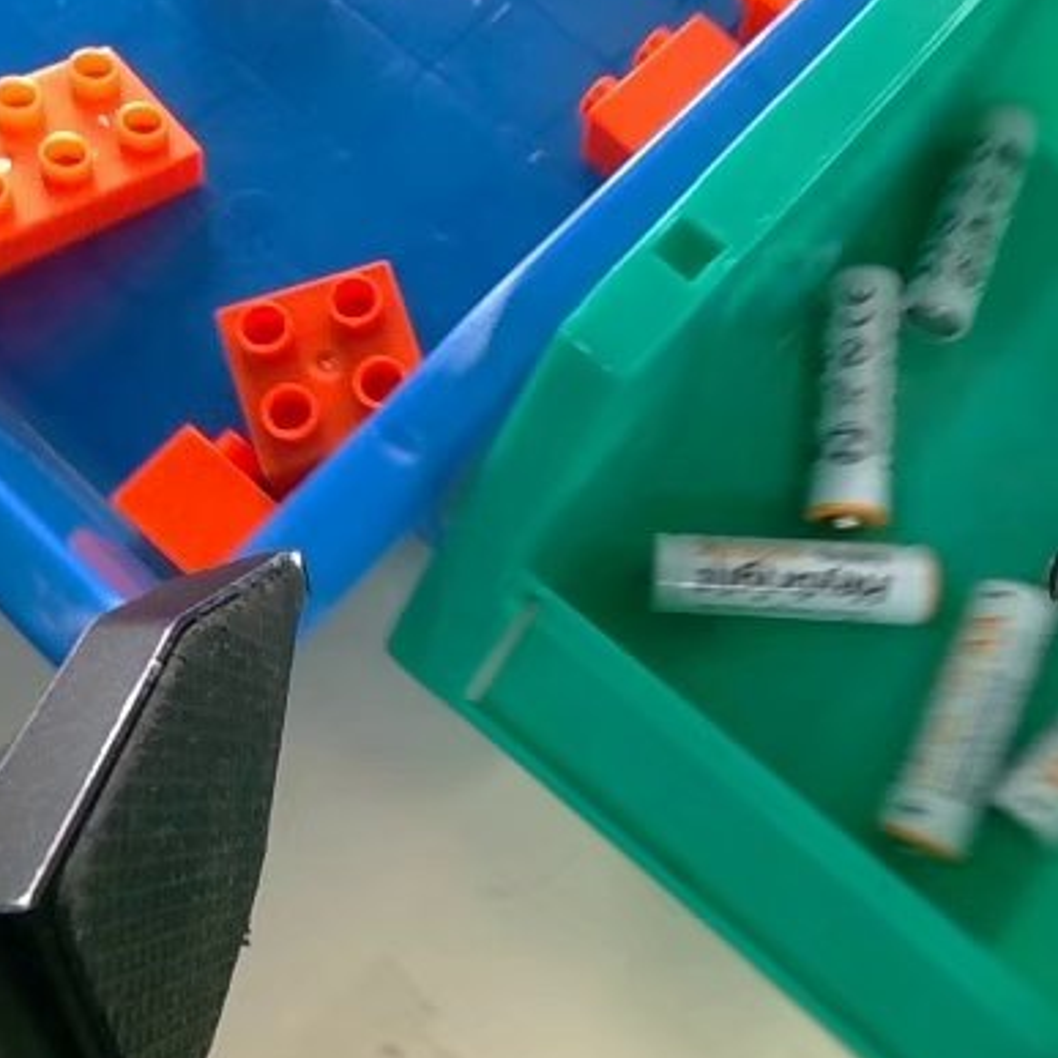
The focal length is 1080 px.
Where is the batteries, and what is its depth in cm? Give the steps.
Position in the image: (796, 575)
Edge pixels: (655, 572), (939, 587)
Apparent size = sqrt((939 - 655)**2 + (587 - 572)**2) = 284 px
Actual size ~ 5.2 cm
Distance from the camera = focal length * actual size / apparent size = 1080 * 5.2 / 284 = 19.8 cm
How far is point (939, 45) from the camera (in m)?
0.146
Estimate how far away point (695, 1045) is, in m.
0.186
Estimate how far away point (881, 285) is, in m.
0.216
